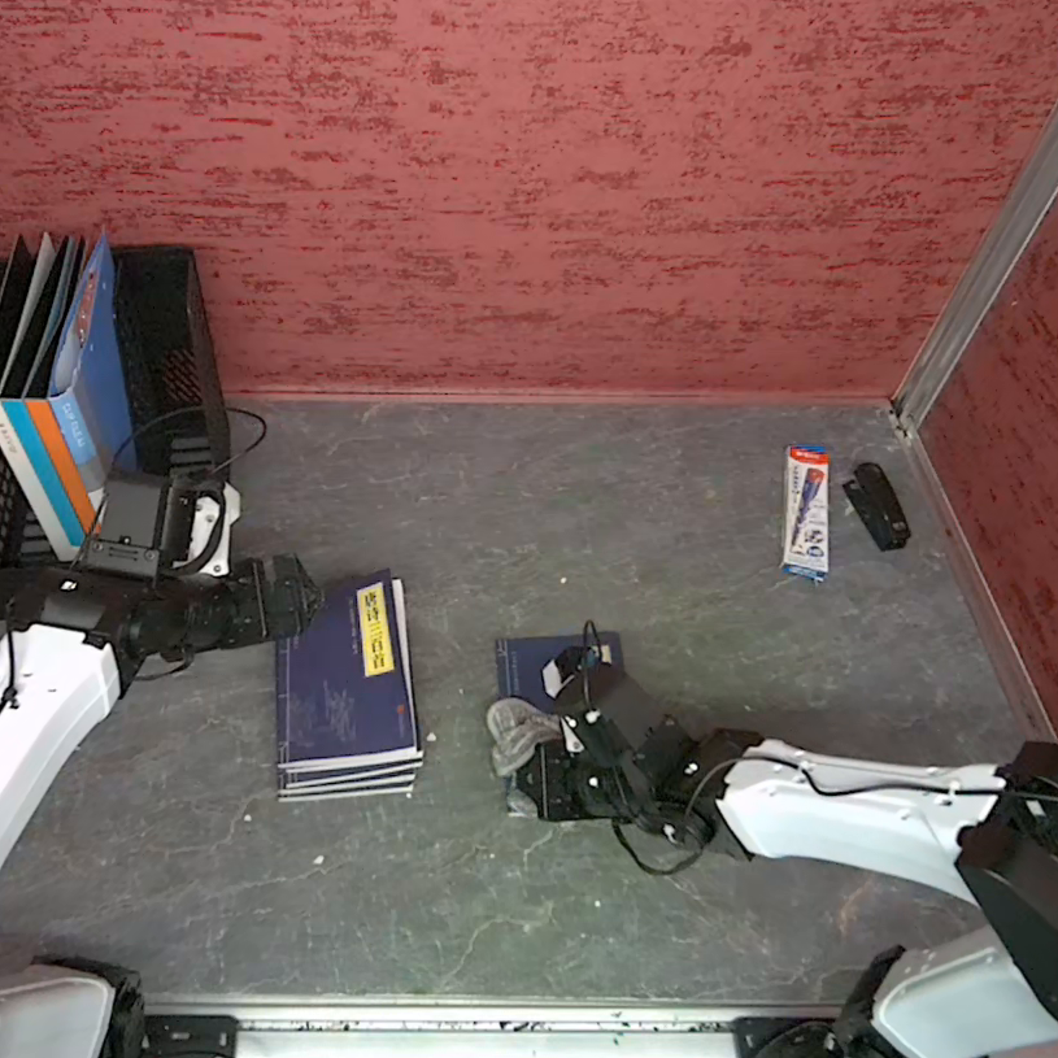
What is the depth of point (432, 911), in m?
0.838
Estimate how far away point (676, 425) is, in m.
1.212
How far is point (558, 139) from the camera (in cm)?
97.1
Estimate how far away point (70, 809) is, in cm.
89.3
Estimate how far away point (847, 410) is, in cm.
123.6
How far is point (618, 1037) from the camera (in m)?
0.776
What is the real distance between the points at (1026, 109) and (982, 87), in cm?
6.0
